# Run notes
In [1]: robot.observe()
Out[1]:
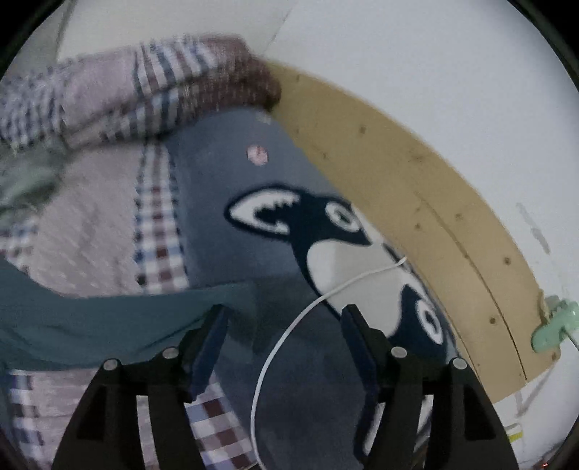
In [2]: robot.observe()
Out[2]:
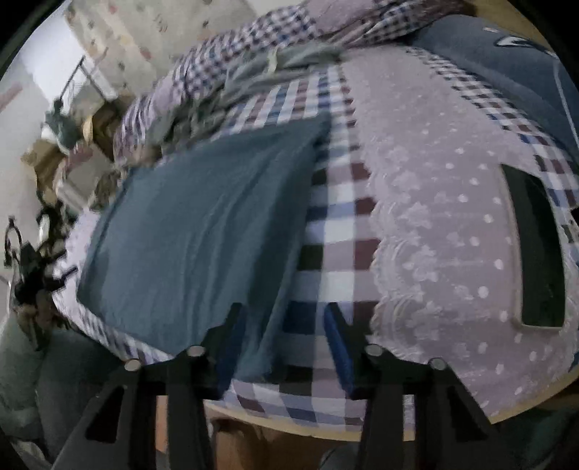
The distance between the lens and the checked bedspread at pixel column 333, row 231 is 0.184 meters.
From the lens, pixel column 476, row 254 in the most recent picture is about 0.128 meters away.
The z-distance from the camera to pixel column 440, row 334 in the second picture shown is 0.119 meters.
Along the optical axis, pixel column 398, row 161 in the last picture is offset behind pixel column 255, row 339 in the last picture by 0.037 meters.
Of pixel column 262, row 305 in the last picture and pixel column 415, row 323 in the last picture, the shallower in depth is pixel column 415, row 323 in the last picture.
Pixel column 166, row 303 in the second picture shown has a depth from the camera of 0.205 meters.
